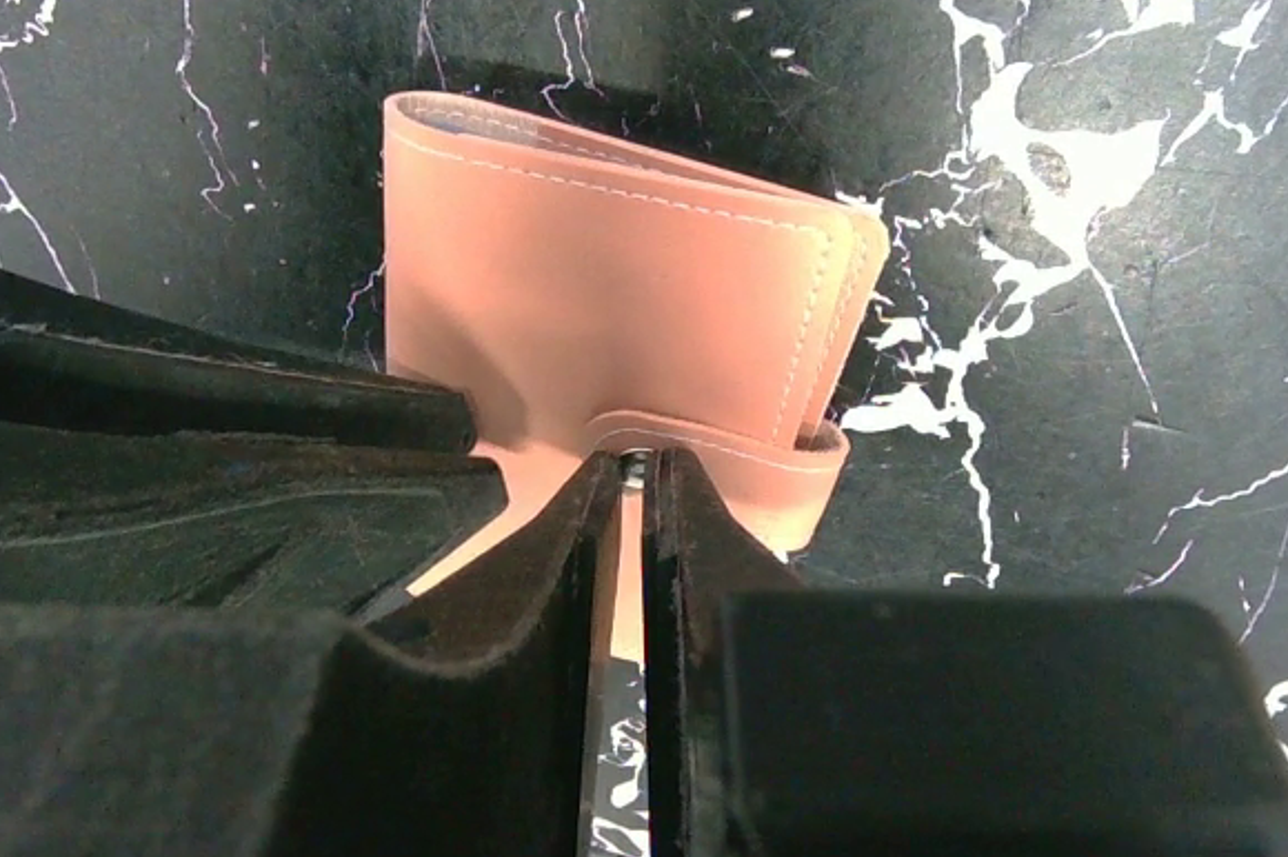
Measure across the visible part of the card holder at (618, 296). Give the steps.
Actual span ≈ 7.9 cm
Edges: (387, 343), (851, 343)
Span in the image = 851 − 387 = 464 px
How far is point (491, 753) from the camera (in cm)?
5.4
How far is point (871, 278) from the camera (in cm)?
13.9
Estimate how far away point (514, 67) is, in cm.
13.5
